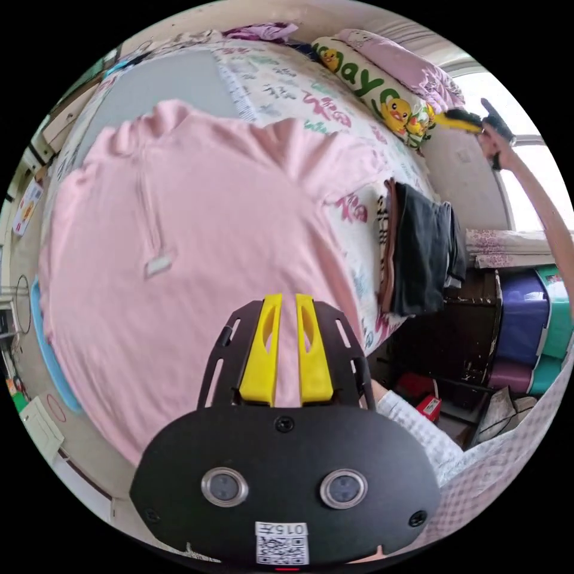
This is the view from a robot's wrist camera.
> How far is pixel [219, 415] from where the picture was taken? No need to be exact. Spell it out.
Two inches
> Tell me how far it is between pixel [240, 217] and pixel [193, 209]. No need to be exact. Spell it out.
Three inches
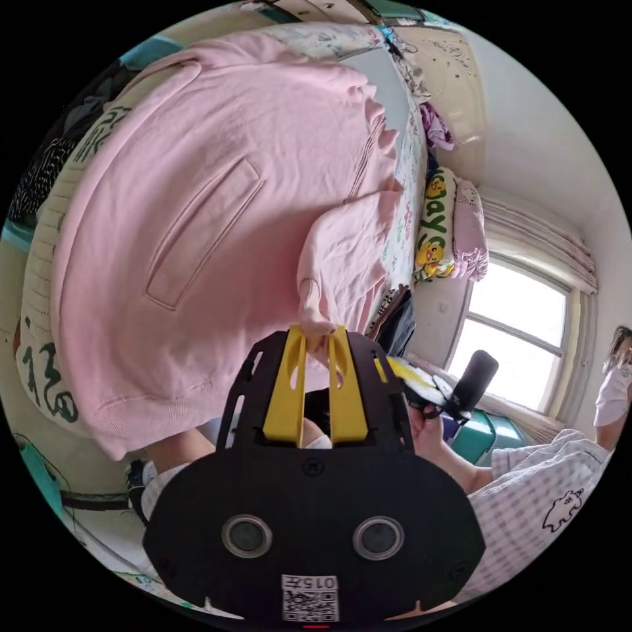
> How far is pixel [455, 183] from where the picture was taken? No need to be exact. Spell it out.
Forty-three inches
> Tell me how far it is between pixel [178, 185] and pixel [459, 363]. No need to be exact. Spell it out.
Ninety-four inches
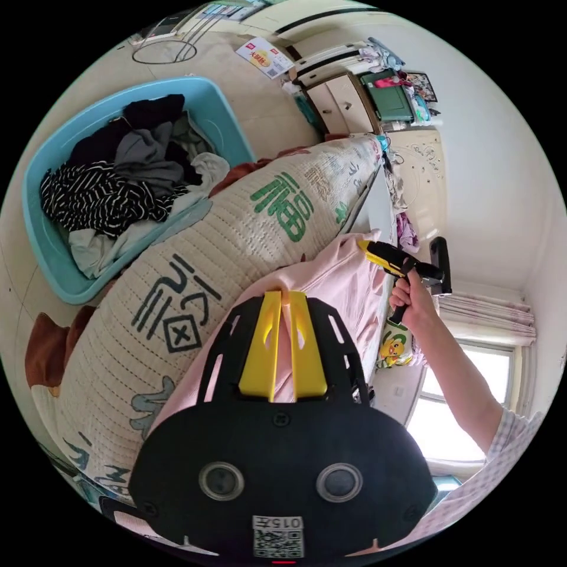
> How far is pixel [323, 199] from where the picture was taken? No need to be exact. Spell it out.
Twelve inches
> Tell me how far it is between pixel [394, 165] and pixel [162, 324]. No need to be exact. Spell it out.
Sixty-eight inches
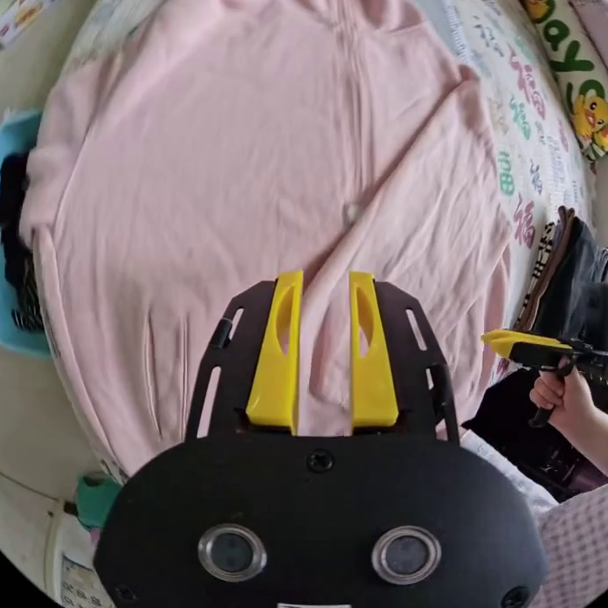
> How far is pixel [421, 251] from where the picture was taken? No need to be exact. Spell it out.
Eleven inches
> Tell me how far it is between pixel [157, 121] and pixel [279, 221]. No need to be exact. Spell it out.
Six inches
